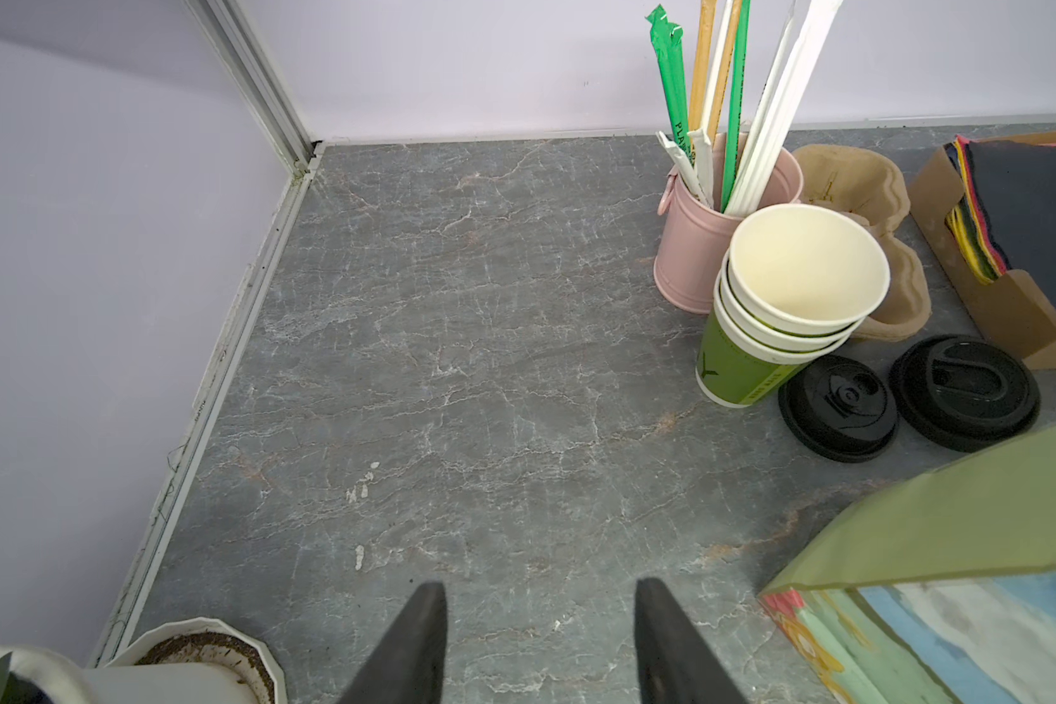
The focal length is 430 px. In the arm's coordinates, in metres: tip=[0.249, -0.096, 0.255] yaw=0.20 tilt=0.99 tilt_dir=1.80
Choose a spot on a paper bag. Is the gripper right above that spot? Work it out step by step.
Paper bag: pixel (968, 584)
Spot straight below the gripper: (544, 625)
Gap right in the picture: about 0.149 m
Gap up in the picture: about 0.009 m
Picture right, in the arm's axes = (cos(yaw), sin(yaw)) = (cos(0.20), sin(0.20)) = (0.980, 0.199)
Picture up, in the arm's axes = (-sin(yaw), cos(yaw)) = (-0.199, 0.980)
Move = gap right * picture right + gap up * picture up = 0.149 * (0.980, 0.199) + 0.009 * (-0.199, 0.980) = (0.144, 0.038) m
Goal = tip + move = (0.249, -0.096) + (0.144, 0.038) = (0.393, -0.058) m
Distance to move = sqrt(0.144^2 + 0.038^2) = 0.149 m
Lined up (within 0.02 m)? 0.149 >= 0.02, so no
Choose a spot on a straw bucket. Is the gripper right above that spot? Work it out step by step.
Straw bucket: pixel (698, 254)
Spot straight below the gripper: (544, 625)
Gap right in the picture: about 0.139 m
Gap up in the picture: about 0.254 m
Picture right, in the arm's axes = (cos(yaw), sin(yaw)) = (cos(0.20), sin(0.20)) = (0.980, 0.199)
Picture up, in the arm's axes = (-sin(yaw), cos(yaw)) = (-0.199, 0.980)
Move = gap right * picture right + gap up * picture up = 0.139 * (0.980, 0.199) + 0.254 * (-0.199, 0.980) = (0.086, 0.277) m
Goal = tip + move = (0.249, -0.096) + (0.086, 0.277) = (0.335, 0.181) m
Distance to move = sqrt(0.086^2 + 0.277^2) = 0.290 m
Lined up (within 0.02 m)? 0.290 >= 0.02, so no
